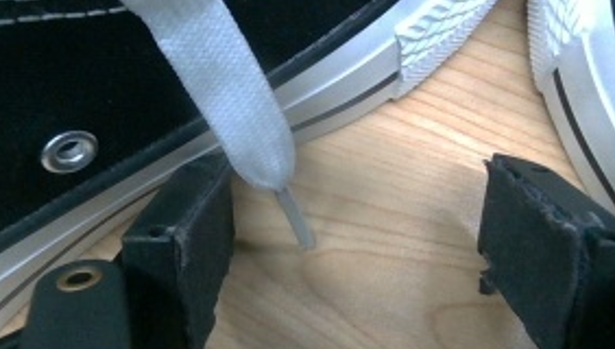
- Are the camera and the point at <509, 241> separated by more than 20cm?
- no
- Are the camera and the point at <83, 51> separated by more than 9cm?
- no
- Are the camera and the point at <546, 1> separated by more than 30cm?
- no
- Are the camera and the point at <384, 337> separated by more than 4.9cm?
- yes
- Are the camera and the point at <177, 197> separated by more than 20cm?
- no
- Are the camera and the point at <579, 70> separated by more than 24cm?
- no
